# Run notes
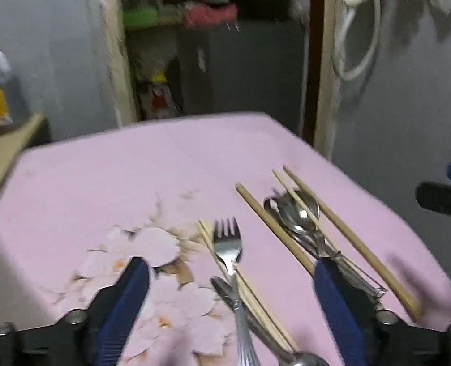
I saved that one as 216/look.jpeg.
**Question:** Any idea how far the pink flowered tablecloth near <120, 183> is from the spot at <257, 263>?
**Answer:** ~0.193m.

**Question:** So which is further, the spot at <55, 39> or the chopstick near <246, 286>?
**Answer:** The spot at <55, 39>.

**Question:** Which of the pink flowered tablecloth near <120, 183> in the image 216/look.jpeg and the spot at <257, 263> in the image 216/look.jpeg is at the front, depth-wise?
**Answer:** The spot at <257, 263> in the image 216/look.jpeg.

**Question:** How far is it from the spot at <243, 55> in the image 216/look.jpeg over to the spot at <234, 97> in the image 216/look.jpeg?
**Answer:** ~0.187m.

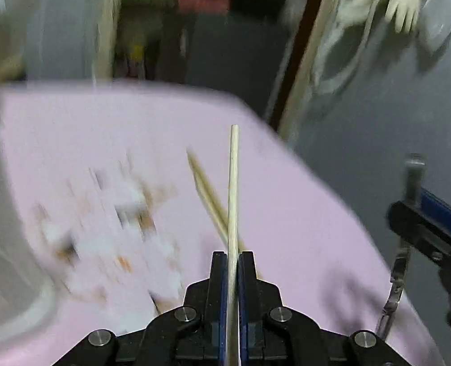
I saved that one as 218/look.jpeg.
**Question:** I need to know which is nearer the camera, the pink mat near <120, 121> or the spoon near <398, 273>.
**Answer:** The spoon.

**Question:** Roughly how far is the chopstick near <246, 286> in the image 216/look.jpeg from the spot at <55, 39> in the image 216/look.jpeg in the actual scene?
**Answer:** ~0.714m.

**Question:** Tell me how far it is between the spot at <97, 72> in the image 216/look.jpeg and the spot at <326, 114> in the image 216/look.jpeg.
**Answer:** ~0.780m.

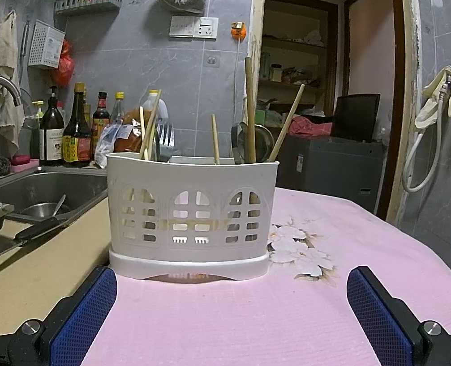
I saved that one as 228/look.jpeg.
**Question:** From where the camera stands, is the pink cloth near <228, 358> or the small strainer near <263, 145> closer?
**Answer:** The pink cloth.

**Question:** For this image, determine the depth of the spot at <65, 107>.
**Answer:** ~0.918m.

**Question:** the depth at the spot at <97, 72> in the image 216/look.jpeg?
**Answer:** ~0.627m.

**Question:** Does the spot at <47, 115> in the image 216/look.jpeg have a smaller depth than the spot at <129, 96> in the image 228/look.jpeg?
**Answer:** Yes.

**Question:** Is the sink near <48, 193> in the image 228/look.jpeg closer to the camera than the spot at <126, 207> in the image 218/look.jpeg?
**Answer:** No.

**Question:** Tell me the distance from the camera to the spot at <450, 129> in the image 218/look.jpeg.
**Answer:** ~0.569m.

